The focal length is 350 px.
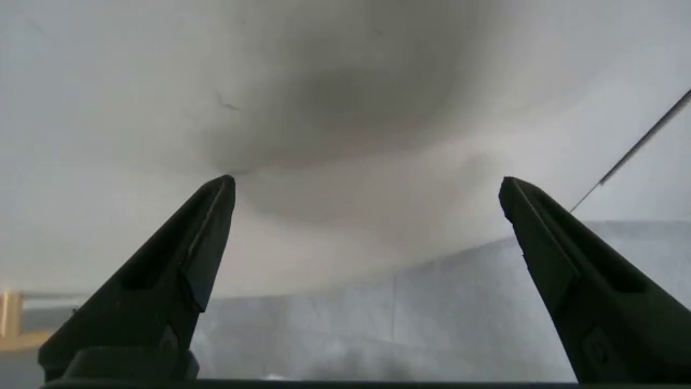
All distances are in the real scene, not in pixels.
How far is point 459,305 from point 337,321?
258mm

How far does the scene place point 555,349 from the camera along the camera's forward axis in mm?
577

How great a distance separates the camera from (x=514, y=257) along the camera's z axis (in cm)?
63.6

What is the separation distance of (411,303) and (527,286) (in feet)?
0.696

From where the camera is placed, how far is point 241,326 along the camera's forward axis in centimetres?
84.9

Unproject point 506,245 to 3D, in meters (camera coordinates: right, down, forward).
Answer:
(0.301, 0.095, 0.642)

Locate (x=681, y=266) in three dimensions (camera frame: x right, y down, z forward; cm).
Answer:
(52.0, 11.1, 53.2)

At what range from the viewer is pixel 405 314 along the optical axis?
0.698 metres

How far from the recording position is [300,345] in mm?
774

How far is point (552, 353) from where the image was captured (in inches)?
22.66

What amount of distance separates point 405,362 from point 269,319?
1.086 feet

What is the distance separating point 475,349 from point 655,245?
33.3 cm

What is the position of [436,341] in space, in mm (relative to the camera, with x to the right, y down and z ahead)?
(177, 279, 659)

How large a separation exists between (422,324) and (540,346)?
201 millimetres

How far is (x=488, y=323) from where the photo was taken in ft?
2.077

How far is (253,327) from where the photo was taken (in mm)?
836

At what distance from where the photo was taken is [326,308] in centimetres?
77.3

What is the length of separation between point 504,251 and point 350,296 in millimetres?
325
